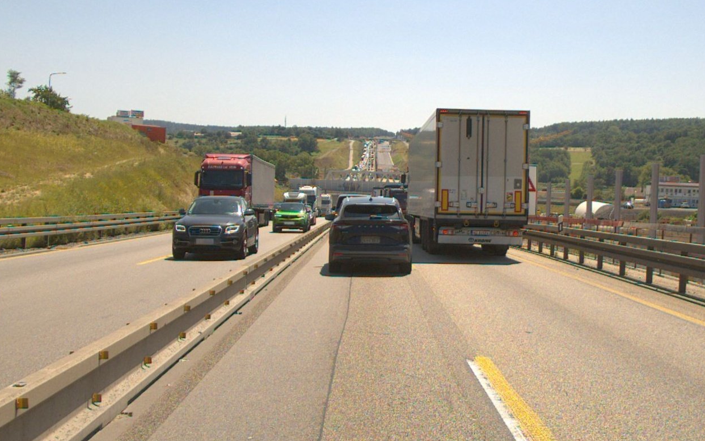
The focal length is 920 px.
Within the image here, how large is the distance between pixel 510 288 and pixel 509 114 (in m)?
8.78

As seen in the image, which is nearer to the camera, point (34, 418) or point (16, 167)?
point (34, 418)

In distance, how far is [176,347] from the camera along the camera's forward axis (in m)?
8.75

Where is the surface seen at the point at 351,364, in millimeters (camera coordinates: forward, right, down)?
(8639, -9, 1283)

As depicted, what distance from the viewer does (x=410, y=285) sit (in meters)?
16.8

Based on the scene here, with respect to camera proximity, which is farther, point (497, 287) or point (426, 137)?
point (426, 137)

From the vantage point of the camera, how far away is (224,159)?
163 ft

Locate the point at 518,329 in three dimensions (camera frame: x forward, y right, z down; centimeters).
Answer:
(1121, 203, 128)

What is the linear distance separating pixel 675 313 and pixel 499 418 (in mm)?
7631

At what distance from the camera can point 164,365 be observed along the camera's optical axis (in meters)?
7.91

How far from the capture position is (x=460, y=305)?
537 inches

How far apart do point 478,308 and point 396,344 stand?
3700mm

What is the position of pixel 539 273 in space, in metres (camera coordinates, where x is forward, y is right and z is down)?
(20.26, 4.17, 1.12)

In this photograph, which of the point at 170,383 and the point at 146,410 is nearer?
the point at 146,410

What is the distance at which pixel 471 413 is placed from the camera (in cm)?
665

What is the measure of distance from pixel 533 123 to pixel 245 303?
13.4 metres

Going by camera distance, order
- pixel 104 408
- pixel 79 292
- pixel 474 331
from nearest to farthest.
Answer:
pixel 104 408 → pixel 474 331 → pixel 79 292

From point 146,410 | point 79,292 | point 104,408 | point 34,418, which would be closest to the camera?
point 34,418

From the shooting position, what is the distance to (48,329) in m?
10.8

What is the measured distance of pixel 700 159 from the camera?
95.5 ft

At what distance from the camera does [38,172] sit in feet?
216

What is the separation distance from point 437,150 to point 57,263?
10.0 meters

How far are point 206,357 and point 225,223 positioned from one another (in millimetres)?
15597
